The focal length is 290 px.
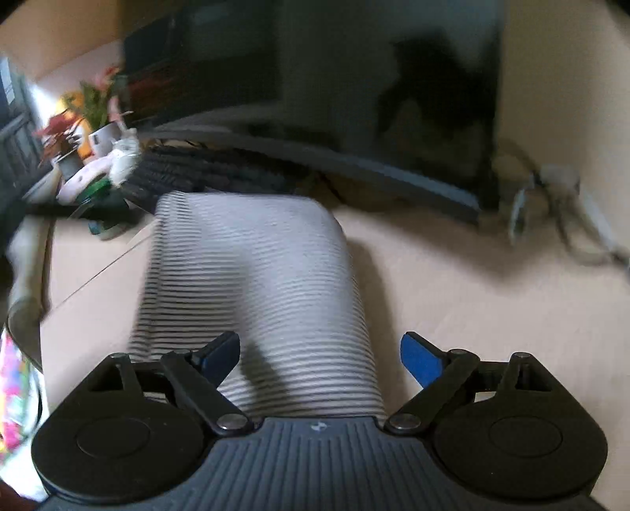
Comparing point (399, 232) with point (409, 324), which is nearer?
point (409, 324)

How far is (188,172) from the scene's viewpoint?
36.0 cm

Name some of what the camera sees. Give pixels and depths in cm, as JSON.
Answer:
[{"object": "striped shirt", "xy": [256, 283], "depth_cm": 17.3}, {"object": "dark monitor", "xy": [354, 98], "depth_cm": 16.6}, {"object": "desk", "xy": [473, 299], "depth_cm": 21.4}]

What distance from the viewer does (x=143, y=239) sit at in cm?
34.2

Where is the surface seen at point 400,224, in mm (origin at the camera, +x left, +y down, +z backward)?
(-81, -47, -291)

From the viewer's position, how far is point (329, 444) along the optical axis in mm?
48

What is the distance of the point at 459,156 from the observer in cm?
14.1

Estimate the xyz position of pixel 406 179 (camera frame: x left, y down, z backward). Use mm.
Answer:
(-53, -55, -170)

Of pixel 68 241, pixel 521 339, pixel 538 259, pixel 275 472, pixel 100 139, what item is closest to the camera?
pixel 275 472

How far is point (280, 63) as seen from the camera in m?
0.19

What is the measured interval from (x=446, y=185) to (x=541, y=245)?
181 mm

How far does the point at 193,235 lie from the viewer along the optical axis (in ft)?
0.63

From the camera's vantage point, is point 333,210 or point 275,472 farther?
point 333,210

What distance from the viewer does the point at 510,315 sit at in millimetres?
197

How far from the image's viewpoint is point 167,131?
0.40m

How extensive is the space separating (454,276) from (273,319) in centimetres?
16.1

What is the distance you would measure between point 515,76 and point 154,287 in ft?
1.24

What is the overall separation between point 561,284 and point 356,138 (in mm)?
223
